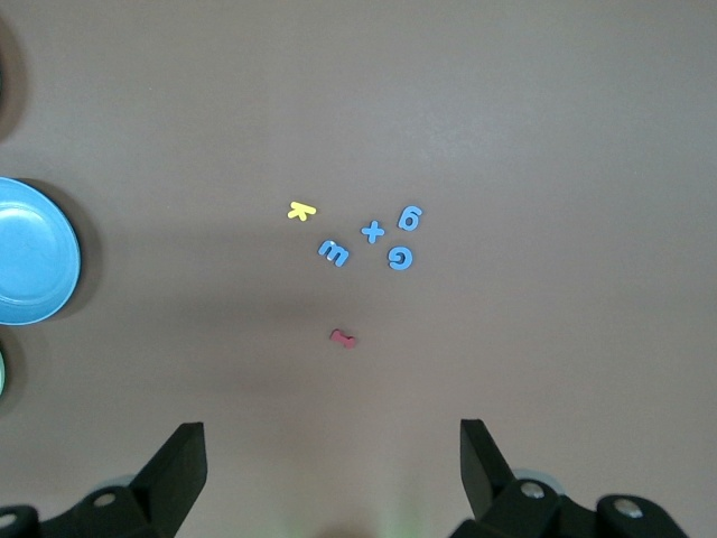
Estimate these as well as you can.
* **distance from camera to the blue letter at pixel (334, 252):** 23 inches.
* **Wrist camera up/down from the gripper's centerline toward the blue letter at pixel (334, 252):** Up.
